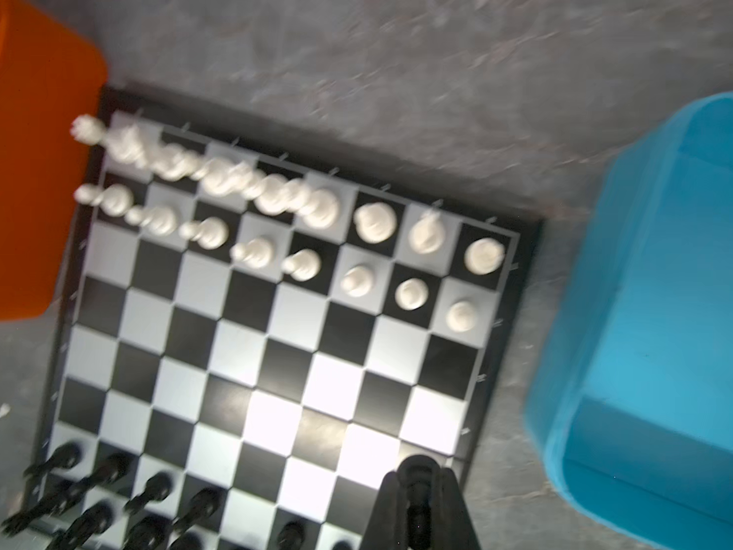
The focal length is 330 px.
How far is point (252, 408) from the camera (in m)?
0.206
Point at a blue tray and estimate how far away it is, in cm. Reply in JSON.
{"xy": [716, 402], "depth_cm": 19.6}
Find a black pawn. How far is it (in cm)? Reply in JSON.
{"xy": [157, 489], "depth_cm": 20.8}
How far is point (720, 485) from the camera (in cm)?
19.9
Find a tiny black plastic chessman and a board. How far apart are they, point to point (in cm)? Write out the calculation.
Tiny black plastic chessman: pixel (147, 534), depth ~ 21.0 cm
Board: pixel (266, 385), depth ~ 20.5 cm
Difference across the image ~ 11.9 cm
Depth difference = 21.0 - 20.5 = 0.5 cm
Straight-line distance = sqrt(difference across the image**2 + depth difference**2) = sqrt(11.9**2 + 0.5**2) = 11.9 cm
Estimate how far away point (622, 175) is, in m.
0.174
